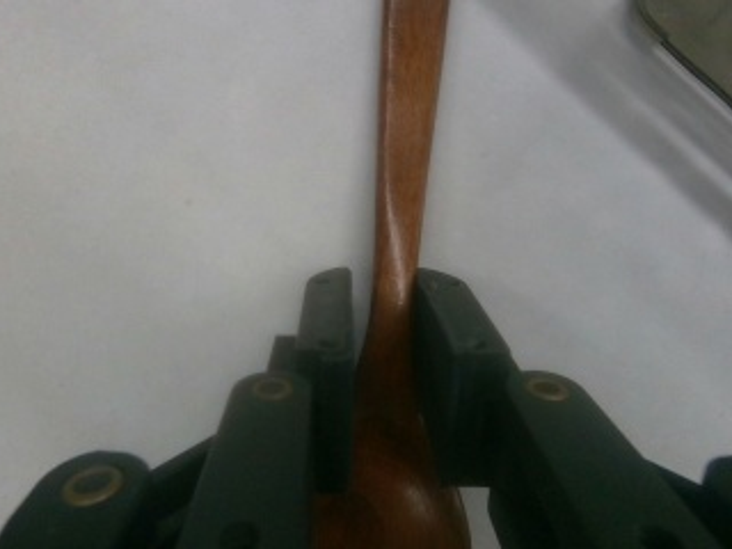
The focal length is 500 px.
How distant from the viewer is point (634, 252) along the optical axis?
0.12 meters

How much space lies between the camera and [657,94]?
0.399ft

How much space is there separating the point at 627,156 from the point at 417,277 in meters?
0.07

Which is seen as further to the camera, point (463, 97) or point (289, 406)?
point (463, 97)

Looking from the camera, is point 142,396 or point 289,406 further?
point 142,396

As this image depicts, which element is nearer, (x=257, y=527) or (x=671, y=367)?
(x=257, y=527)

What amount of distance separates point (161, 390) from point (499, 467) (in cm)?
7.5

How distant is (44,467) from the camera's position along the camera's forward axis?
0.10 metres

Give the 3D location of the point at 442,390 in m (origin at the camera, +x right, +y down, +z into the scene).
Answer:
(0.011, 0.017, 0.075)

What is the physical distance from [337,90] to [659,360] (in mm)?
97

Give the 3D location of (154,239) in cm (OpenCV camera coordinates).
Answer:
(-4.9, -0.8, 11.1)

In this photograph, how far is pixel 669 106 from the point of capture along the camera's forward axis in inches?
4.78

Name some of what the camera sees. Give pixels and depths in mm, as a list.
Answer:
- spoon (408, 138): 98 mm

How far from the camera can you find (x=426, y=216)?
0.11 m

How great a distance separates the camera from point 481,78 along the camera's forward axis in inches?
4.71

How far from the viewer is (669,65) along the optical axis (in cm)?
12.2

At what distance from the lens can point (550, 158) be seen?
0.12m

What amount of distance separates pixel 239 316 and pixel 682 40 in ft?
0.39
